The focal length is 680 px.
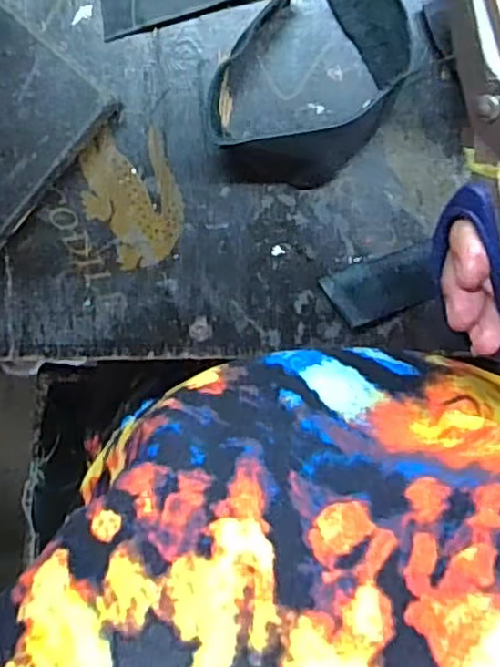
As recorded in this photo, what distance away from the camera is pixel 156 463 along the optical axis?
28.7 centimetres

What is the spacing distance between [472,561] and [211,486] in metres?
0.094

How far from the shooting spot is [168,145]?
14.61 inches

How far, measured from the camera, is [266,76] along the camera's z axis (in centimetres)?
36.2

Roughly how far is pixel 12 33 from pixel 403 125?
0.215 m

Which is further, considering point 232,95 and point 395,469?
point 232,95

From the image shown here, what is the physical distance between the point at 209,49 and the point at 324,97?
69mm

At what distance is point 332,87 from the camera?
14.29 inches

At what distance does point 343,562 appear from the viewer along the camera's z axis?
24.8 cm

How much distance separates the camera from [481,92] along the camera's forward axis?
9.90 inches

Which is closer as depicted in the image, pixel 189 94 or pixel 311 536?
pixel 311 536

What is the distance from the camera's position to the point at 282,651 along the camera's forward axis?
0.733ft

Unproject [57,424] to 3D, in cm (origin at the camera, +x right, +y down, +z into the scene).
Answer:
(-17.9, 8.2, 63.8)

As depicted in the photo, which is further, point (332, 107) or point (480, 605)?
point (332, 107)

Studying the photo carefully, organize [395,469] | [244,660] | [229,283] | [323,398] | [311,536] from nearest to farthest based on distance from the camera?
[244,660] → [311,536] → [395,469] → [323,398] → [229,283]

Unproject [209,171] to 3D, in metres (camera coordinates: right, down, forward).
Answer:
(-0.022, -0.090, 0.373)

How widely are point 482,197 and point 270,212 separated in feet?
0.427

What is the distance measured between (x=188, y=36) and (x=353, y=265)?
0.510ft

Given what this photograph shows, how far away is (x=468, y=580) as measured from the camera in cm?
23.5

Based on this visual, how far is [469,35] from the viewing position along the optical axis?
9.66 inches

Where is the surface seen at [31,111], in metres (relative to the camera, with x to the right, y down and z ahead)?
(-0.117, -0.118, 0.347)

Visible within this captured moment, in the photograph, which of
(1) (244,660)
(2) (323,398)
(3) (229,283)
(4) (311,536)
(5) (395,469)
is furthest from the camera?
(3) (229,283)

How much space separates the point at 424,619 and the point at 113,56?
0.998ft
